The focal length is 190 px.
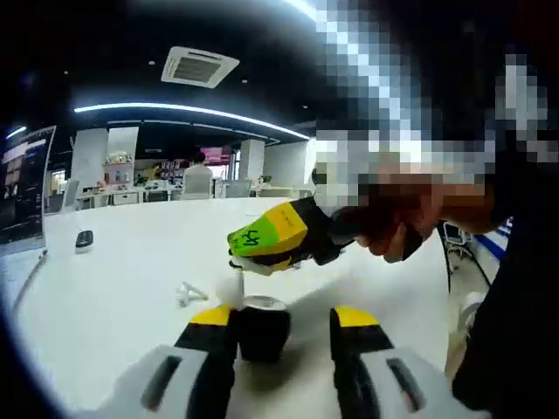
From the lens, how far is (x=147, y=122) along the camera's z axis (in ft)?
10.63

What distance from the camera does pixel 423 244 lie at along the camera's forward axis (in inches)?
15.22

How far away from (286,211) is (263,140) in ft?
19.79

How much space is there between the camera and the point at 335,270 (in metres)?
0.26

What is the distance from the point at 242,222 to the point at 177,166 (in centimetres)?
572.8

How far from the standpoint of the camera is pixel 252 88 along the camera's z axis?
8.346 feet

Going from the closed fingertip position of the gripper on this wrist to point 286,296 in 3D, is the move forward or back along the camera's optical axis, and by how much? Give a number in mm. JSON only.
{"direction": "forward", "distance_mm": 63}

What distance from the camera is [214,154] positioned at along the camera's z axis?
9.828 feet

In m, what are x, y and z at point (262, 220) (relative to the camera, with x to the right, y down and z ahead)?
(-0.013, 0.000, 0.117)

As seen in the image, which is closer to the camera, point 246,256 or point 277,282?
point 246,256

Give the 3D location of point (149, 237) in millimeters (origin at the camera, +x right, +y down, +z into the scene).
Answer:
(-283, 36, 315)

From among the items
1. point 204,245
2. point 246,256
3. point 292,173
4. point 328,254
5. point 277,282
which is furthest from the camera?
point 292,173

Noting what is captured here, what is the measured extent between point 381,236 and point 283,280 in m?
0.13

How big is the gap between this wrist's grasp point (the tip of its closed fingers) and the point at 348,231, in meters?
0.07

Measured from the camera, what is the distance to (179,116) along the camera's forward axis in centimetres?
342.9

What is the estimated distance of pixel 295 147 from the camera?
5.36 meters

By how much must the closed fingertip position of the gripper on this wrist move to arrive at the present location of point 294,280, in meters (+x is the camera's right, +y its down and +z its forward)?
(0.017, 0.024, 0.098)

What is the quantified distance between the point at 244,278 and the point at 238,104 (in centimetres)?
391.6

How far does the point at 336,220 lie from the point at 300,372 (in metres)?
0.11

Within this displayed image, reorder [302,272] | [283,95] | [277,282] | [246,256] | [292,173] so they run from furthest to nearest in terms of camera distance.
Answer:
[292,173] > [283,95] > [302,272] > [277,282] > [246,256]

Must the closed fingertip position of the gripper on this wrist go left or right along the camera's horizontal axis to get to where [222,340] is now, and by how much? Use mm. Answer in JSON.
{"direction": "left", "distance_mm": 25}

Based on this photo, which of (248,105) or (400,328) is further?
(248,105)

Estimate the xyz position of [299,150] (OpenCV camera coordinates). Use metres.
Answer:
(0.487, -2.149, 5.323)

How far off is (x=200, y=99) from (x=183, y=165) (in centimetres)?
286.1

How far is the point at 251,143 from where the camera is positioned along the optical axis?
5.41 m

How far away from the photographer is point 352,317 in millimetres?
88
